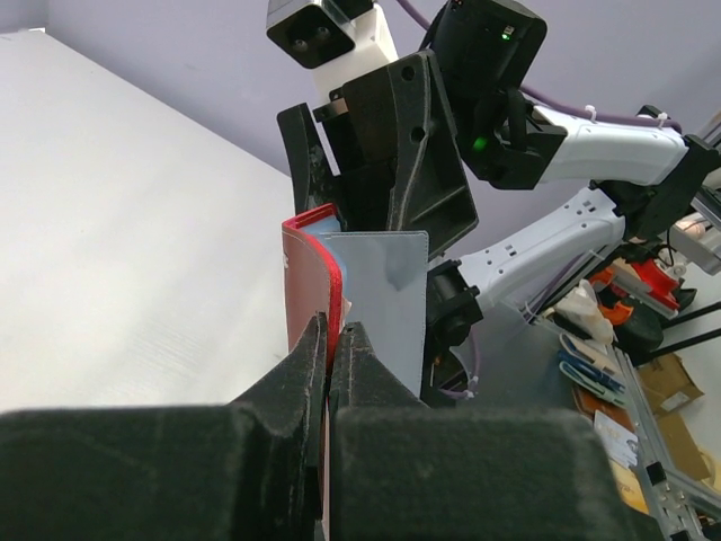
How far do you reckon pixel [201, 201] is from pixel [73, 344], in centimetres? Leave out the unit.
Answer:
29.5
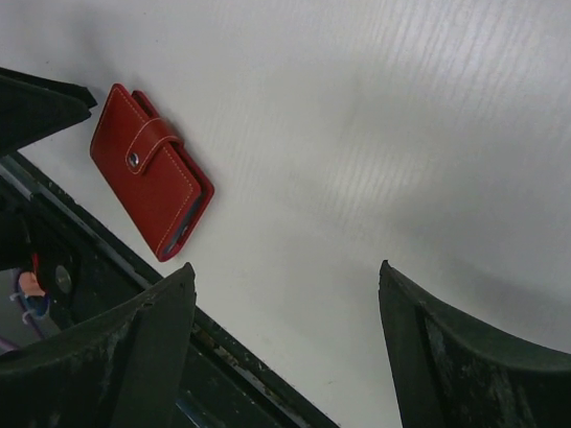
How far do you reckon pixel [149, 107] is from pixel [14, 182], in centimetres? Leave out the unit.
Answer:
28.1
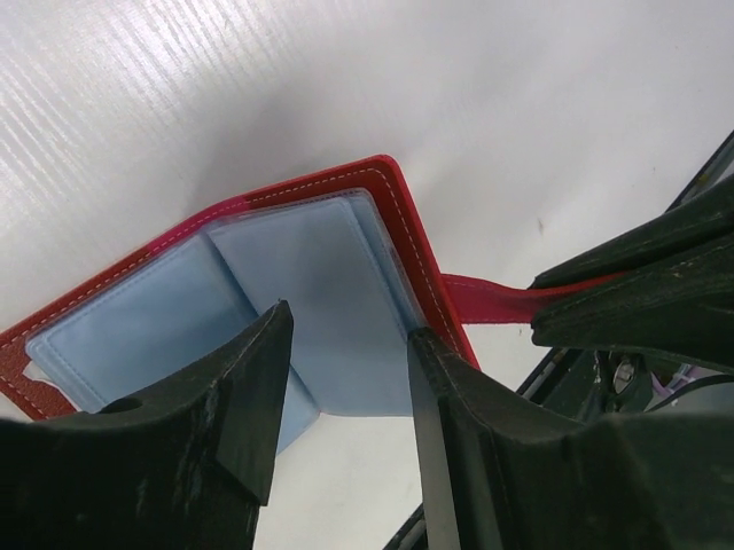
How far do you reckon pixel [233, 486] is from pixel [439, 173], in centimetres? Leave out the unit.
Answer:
17.3
